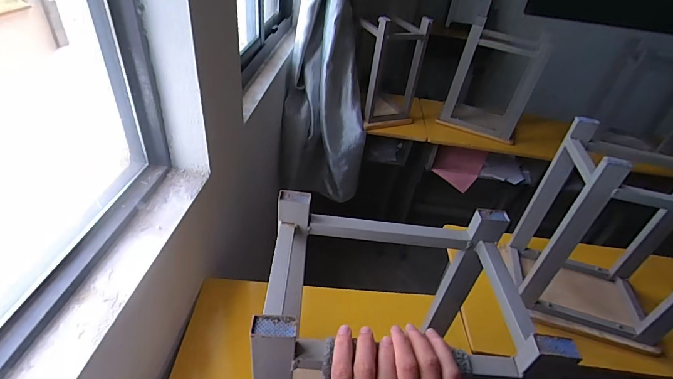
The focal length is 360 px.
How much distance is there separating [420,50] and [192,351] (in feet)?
4.108

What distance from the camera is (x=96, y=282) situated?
0.529 m

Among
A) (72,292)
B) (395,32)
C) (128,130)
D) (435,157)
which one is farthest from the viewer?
(435,157)

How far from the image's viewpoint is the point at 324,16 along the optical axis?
135.4 centimetres

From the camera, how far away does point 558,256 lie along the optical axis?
749mm

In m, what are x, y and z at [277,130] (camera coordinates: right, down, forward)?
(-0.238, -0.240, 1.458)

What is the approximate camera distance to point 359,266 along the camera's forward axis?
1.648 m

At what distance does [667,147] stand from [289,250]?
1.896 metres

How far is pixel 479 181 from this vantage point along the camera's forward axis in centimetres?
167.0

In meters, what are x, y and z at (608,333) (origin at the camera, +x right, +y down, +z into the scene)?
(0.622, 0.329, 0.820)

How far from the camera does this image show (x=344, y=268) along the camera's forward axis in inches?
64.89

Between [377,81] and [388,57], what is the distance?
16.6 cm

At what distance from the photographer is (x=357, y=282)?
1646 mm

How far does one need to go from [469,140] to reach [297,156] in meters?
0.758

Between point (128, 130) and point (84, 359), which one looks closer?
point (84, 359)

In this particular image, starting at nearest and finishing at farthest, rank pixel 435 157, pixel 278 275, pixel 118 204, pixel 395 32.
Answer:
pixel 278 275 < pixel 118 204 < pixel 395 32 < pixel 435 157

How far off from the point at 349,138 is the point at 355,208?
28.24 inches

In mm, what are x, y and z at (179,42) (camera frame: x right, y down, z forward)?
(-259, -242, 592)

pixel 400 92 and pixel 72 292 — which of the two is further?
pixel 400 92

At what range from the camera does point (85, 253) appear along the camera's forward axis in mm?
546

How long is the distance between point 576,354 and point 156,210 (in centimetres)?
64.4

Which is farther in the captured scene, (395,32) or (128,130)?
(395,32)

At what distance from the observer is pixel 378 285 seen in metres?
1.647
